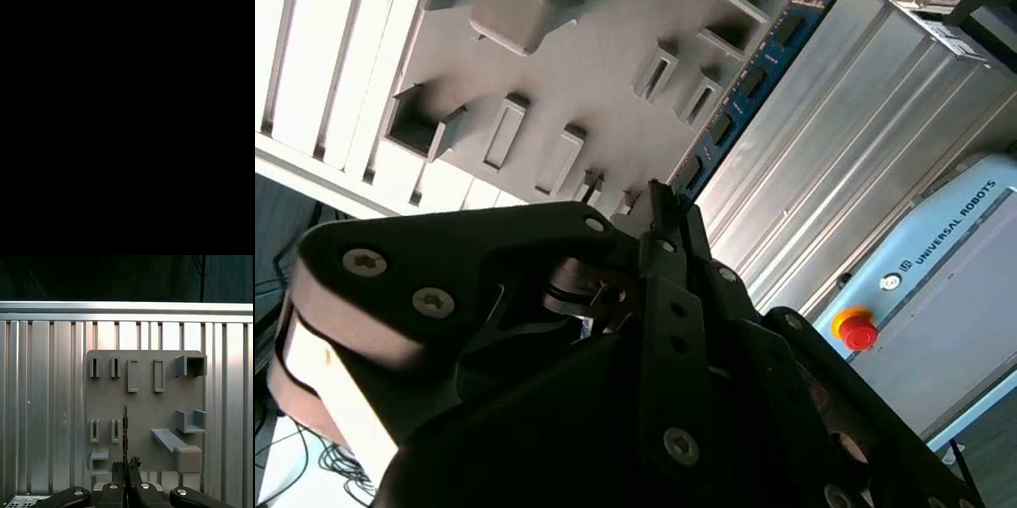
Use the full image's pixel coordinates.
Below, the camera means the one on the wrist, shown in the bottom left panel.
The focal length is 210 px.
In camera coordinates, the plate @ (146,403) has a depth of 37.5 centimetres.
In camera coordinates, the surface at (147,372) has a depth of 37.6 centimetres.
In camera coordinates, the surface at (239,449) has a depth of 39.6 centimetres.
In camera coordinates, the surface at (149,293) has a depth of 120.0 centimetres.
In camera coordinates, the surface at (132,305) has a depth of 38.3 centimetres.
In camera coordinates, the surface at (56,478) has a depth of 36.6 centimetres.
